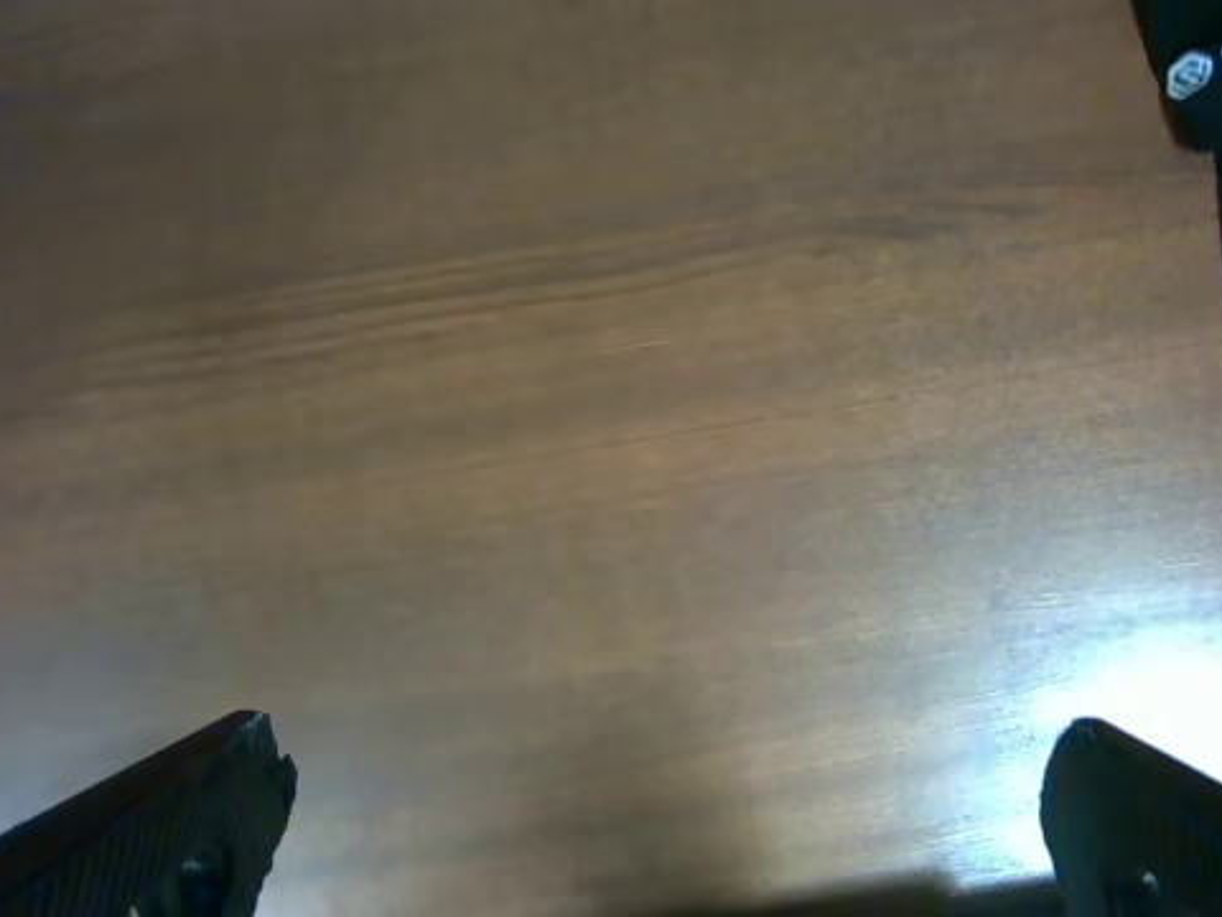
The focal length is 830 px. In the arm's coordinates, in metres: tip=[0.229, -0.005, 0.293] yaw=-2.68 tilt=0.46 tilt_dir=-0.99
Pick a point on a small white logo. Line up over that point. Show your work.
Small white logo: pixel (1190, 75)
Spot straight below the gripper: (703, 544)
Offset right in the picture ≈ 0.220 m
Offset up in the picture ≈ 0.216 m
Picture right, in the arm's axes = (cos(yaw), sin(yaw)) = (cos(-2.68), sin(-2.68)) = (-0.895, -0.445)
Picture up, in the arm's axes = (-sin(yaw), cos(yaw)) = (0.445, -0.895)
Move = offset right × picture right + offset up × picture up = 0.220 × (-0.895, -0.445) + 0.216 × (0.445, -0.895) = (-0.101, -0.291) m
New position = tip + move = (0.229, -0.005) + (-0.101, -0.291) = (0.128, -0.296) m
Distance to move = √((-0.101)² + (-0.291)²) = 0.308 m
Already lined up (within 0.02 m)? 0.308 ≥ 0.02, so no
